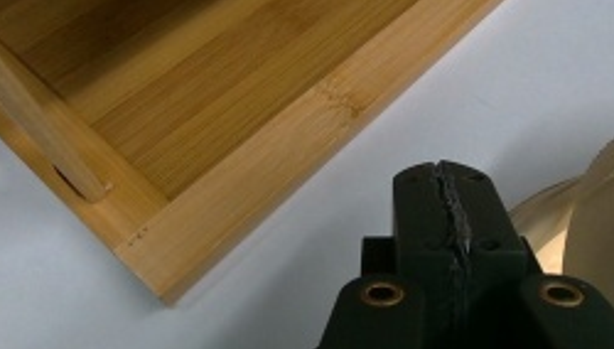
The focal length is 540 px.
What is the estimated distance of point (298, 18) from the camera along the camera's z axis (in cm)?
19.8

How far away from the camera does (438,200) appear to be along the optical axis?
0.302 feet

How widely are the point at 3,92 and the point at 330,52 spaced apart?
0.336ft

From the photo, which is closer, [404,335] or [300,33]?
[404,335]

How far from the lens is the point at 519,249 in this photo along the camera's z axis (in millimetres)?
75

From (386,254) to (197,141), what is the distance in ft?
0.33

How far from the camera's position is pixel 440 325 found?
3.05 inches

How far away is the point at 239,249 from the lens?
0.529 ft

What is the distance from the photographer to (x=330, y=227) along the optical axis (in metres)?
0.16

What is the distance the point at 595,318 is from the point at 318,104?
124 mm

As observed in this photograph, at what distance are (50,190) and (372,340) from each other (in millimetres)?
139

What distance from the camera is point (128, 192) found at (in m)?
0.16

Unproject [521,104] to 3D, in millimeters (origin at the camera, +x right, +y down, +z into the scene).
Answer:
(77, -25, 182)

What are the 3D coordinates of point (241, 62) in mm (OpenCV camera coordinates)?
(-21, -38, 189)

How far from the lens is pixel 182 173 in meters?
0.17

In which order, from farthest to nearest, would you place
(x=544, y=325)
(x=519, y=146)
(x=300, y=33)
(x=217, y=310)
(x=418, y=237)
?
(x=300, y=33)
(x=519, y=146)
(x=217, y=310)
(x=418, y=237)
(x=544, y=325)

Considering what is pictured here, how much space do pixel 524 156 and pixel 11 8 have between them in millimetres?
187

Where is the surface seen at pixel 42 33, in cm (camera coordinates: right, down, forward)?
(-8.9, -4.9, 19.9)

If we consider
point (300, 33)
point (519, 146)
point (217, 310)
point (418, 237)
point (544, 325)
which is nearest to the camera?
point (544, 325)

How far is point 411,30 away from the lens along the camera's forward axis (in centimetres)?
19.0

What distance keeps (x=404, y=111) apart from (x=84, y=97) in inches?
4.10

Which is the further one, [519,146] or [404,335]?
[519,146]

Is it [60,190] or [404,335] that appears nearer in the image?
[404,335]
